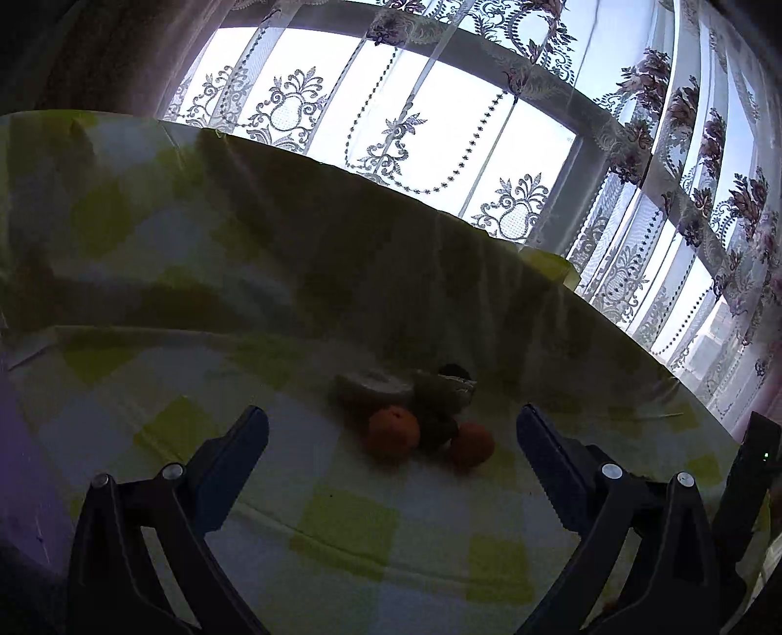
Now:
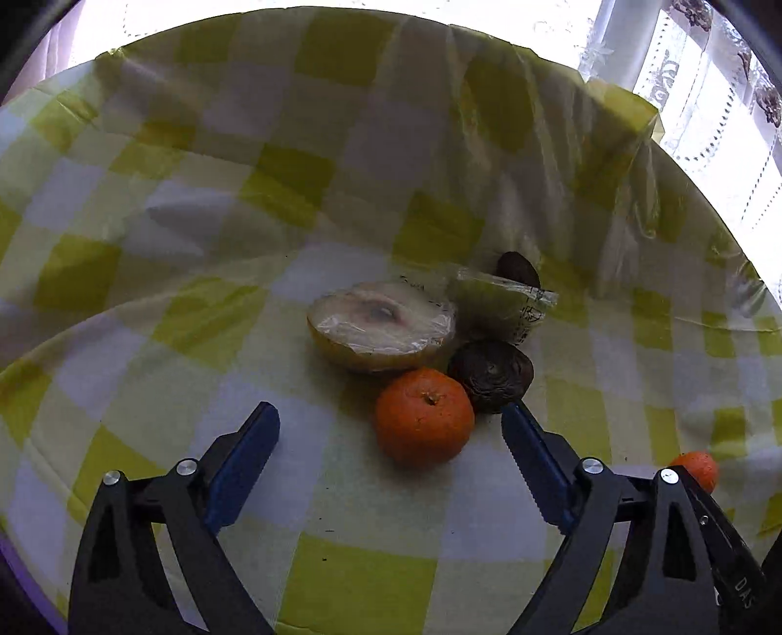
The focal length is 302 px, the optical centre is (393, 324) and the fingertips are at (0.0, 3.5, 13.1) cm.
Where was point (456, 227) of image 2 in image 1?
[420, 346]
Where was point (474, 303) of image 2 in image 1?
[424, 388]
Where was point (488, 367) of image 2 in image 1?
[433, 418]
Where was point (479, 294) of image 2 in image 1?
[429, 378]
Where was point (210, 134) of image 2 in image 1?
[278, 244]
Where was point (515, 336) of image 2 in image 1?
[451, 410]
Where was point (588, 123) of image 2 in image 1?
[517, 278]
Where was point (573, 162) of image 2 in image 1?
[503, 306]
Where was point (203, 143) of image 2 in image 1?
[273, 248]
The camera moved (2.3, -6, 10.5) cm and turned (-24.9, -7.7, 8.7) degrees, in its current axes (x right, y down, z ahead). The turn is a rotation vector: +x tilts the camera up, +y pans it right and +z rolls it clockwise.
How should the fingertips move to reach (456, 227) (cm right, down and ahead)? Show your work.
Match in image 1: (420, 346)
Lens distortion: too large to triangulate
Depth by eye ≈ 20.7 cm
Right of the camera ≈ 4.6 cm
Down from the camera ≈ -7.0 cm
From the fingertips = (right, down, depth) − fingertips = (4.6, -7.0, 20.7) − (0.0, 3.5, 13.1) = (4.6, -10.5, 7.6) cm
Would closing now pinch that exact spot? no
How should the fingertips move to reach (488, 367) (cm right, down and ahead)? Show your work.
Match in image 1: (433, 418)
Lens distortion: small
Corrected for the turn = (433, 418) rotated by (24.9, 7.7, -8.7) degrees = (478, 274)
Parallax in y = 274 − 367 = -93 px
Pixels from centre = 274 − 324 = -50 px
Depth = (focal length × move down − pixels from centre × move ahead) / parallax = (302 × (-6) − (-50) × 10.5) / (-93) = (-1812 − (-525)) / (-93) = -1287 / (-93) = 13.8 cm
Right of the camera ≈ 4.6 cm
Down from the camera ≈ 2.0 cm
From the fingertips = (right, down, depth) − fingertips = (4.6, 2.0, 13.8) − (0.0, 3.5, 13.1) = (4.6, -1.5, 0.7) cm
Would closing now pinch that exact spot? maybe
